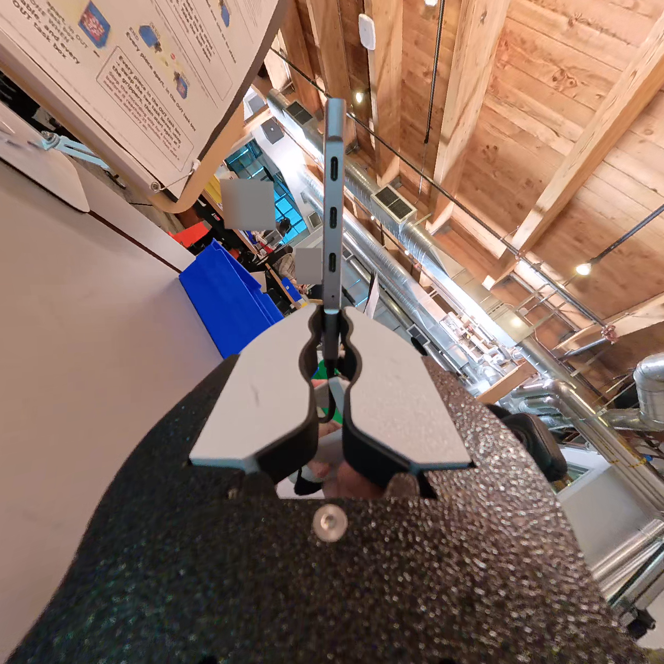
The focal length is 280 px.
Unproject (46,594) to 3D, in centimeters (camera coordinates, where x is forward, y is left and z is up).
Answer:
(12.7, 13.0, -11.9)

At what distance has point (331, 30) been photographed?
374.4 cm

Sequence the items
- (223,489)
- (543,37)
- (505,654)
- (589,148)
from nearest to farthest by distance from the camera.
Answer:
(505,654) → (223,489) → (589,148) → (543,37)

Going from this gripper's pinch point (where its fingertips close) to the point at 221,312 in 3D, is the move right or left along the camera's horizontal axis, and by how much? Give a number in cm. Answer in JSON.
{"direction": "left", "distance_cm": 19.6}

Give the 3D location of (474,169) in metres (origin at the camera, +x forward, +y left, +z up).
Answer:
(3.401, -1.741, 1.986)

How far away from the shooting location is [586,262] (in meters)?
2.960

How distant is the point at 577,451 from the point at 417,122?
4899 millimetres

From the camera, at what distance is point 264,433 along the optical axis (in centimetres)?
6.9

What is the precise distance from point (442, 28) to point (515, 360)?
4075 mm

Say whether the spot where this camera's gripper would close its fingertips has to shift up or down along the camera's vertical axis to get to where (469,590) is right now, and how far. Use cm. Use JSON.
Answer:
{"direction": "down", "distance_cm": 4.9}

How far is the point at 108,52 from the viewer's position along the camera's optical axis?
290 millimetres

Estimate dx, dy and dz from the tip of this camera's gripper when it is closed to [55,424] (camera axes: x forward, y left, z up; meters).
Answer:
(0.034, 0.176, -0.069)

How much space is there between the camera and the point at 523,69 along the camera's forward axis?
2.316m

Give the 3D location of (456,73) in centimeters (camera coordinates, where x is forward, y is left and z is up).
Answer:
(242.6, -108.3, 224.8)

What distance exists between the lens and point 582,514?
10.042 ft

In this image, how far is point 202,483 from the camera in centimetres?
5.8

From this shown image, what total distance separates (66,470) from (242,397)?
0.172 m

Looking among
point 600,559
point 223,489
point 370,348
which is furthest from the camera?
point 600,559

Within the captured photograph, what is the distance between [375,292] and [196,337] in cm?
113.9

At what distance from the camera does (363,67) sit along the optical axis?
3924 millimetres

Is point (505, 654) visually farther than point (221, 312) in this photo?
No

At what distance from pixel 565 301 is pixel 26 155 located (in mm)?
4503

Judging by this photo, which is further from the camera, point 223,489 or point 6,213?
point 6,213

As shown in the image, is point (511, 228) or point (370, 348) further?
point (511, 228)

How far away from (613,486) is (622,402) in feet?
3.034

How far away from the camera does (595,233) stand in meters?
2.671

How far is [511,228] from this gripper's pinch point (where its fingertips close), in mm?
4252
